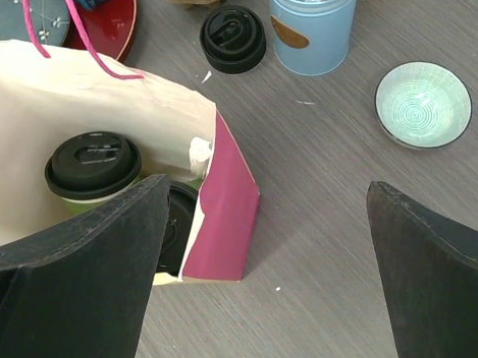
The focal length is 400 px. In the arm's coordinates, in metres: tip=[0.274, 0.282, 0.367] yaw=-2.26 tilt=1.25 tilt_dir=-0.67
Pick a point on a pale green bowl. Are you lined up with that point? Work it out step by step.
Pale green bowl: at (422, 98)
Where the gripper would land if lowered vertically: (290, 263)
Error right in the picture ≈ 0.168 m
Error up in the picture ≈ 0.197 m
Picture right, in the arm's axes = (cos(yaw), sin(yaw)) = (cos(-2.26), sin(-2.26)) = (-0.636, -0.772)
Picture up, in the arm's axes = (-sin(yaw), cos(yaw)) = (0.772, -0.636)
Move = error right × picture right + error up × picture up = 0.168 × (-0.636, -0.772) + 0.197 × (0.772, -0.636) = (0.045, -0.255) m
Goal = tip + move = (0.274, 0.282) + (0.045, -0.255) = (0.319, 0.027) m
Distance to move = √(0.045² + (-0.255)²) = 0.259 m
Lined up (within 0.02 m)? 0.259 ≥ 0.02, so no
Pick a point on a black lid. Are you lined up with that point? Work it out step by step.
Black lid: at (232, 35)
Where the gripper would land if lowered vertically: (290, 263)
Error right in the picture ≈ -0.074 m
Error up in the picture ≈ 0.289 m
Picture right, in the arm's axes = (cos(yaw), sin(yaw)) = (cos(-2.26), sin(-2.26)) = (-0.636, -0.772)
Picture up, in the arm's axes = (-sin(yaw), cos(yaw)) = (0.772, -0.636)
Move = error right × picture right + error up × picture up = -0.074 × (-0.636, -0.772) + 0.289 × (0.772, -0.636) = (0.270, -0.127) m
Goal = tip + move = (0.274, 0.282) + (0.270, -0.127) = (0.544, 0.155) m
Distance to move = √(0.270² + (-0.127)²) = 0.298 m
Lined up (within 0.02 m)? 0.298 ≥ 0.02, so no
